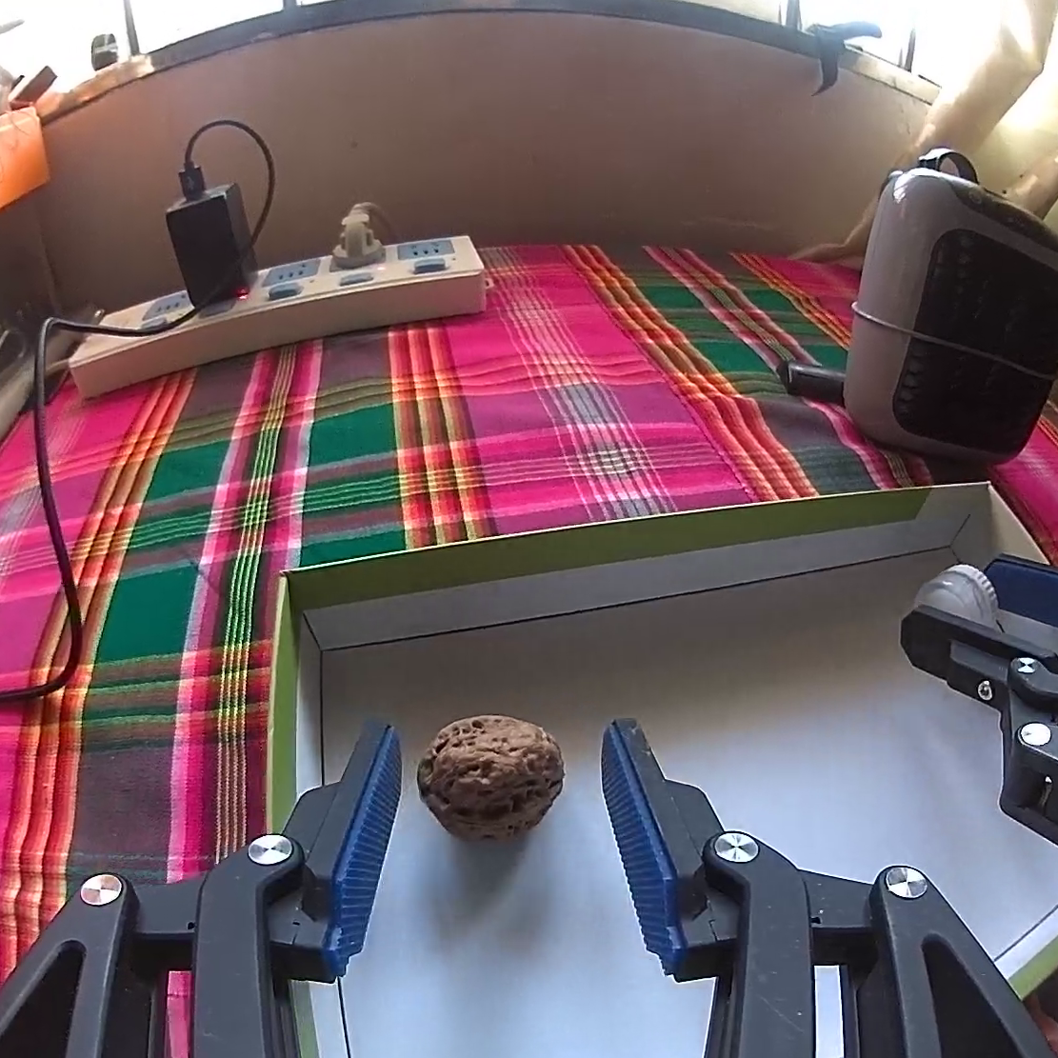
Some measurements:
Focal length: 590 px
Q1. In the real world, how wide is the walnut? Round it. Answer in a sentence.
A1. Edge to edge, the walnut spans 0.03 m.

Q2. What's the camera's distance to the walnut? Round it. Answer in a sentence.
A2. The distance from the camera to the walnut is 0.11 m.

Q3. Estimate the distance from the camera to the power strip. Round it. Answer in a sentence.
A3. The power strip has a depth from the camera of 0.28 m.

